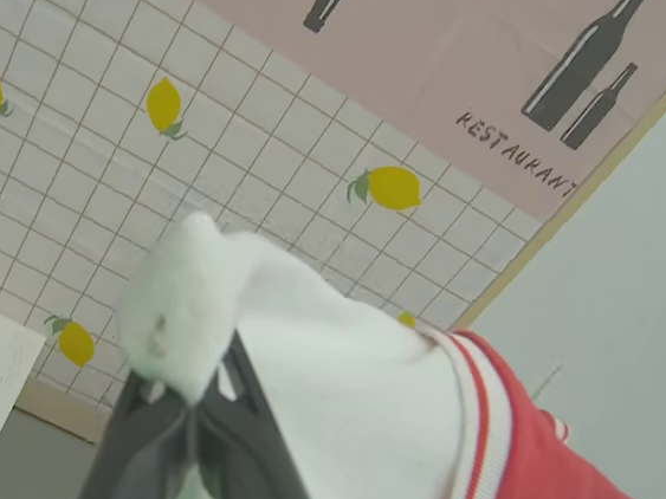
Q: depth of the point at (x=97, y=213)
A) 661 millimeters
B) 962 millimeters
A: A
Q: depth of the point at (x=13, y=33)
A) 562 millimeters
B) 318 millimeters
A: A
Q: depth of the point at (x=558, y=271)
A) 1039 millimeters
B) 494 millimeters
A: A
Q: depth of the point at (x=498, y=71)
A) 1395 millimeters
B) 2784 millimeters
C) 699 millimeters
A: C
Q: depth of the point at (x=610, y=360)
A) 2335 millimeters
B) 1135 millimeters
C) 551 millimeters
D) 268 millimeters
A: B
